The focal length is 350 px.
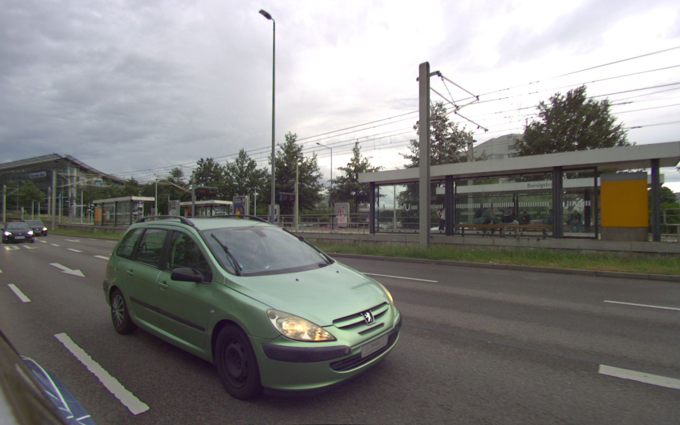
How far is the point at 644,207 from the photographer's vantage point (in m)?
10.1

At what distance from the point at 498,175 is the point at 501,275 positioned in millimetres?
5000

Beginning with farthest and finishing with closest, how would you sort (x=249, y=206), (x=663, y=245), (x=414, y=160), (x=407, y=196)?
(x=407, y=196) → (x=414, y=160) → (x=249, y=206) → (x=663, y=245)

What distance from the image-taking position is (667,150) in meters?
9.62

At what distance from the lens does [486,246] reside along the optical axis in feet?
41.3

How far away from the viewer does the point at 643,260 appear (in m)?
9.14

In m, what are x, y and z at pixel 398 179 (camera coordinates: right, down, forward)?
(2.69, -1.30, 14.80)

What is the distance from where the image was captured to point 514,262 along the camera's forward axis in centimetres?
1005

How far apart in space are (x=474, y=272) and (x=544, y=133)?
26337 millimetres

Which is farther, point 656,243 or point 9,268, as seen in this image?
point 9,268

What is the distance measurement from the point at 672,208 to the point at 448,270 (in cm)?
640

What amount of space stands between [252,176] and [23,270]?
45874mm

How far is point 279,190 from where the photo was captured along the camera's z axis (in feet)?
161

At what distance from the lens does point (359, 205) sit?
4534 cm

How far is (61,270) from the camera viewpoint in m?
11.5

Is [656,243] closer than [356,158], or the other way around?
[656,243]

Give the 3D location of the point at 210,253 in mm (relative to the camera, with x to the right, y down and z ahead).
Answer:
(-1805, 592, 5144)

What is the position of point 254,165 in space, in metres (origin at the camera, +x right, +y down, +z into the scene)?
(-13.36, -7.45, 59.13)

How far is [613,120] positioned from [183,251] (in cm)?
3603

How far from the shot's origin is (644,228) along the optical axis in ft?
33.0

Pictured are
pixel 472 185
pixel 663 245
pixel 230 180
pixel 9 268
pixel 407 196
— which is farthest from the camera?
pixel 230 180

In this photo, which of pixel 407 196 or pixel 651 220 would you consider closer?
pixel 651 220

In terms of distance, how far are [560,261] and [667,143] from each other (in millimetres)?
4267
